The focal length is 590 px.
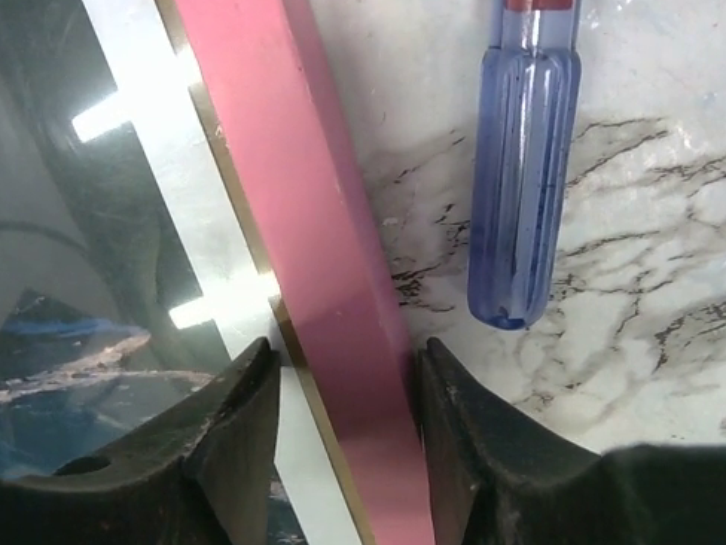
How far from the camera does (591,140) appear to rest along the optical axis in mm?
125

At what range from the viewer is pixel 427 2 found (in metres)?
0.120

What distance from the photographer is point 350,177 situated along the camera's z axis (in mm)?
126

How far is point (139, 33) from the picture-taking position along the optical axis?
0.132 m

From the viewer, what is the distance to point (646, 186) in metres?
0.127

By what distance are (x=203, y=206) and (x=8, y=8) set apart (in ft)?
0.202

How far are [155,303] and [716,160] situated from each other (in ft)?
0.464

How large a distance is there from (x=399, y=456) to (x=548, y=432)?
6.1cm

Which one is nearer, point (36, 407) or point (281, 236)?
point (281, 236)

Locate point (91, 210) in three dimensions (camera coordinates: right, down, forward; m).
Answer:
(-0.070, -0.016, 0.152)

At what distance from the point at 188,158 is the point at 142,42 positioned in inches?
1.08

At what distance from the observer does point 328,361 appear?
131 mm

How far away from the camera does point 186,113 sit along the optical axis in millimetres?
138

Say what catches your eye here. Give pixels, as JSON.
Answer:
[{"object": "clear blue screwdriver handle", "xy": [531, 139]}]

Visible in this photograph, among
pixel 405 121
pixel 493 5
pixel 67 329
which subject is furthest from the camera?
pixel 67 329

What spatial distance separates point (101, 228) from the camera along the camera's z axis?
15.4cm

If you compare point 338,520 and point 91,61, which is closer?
point 91,61

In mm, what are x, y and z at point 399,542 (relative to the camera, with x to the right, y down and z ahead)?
(10, 70, 150)
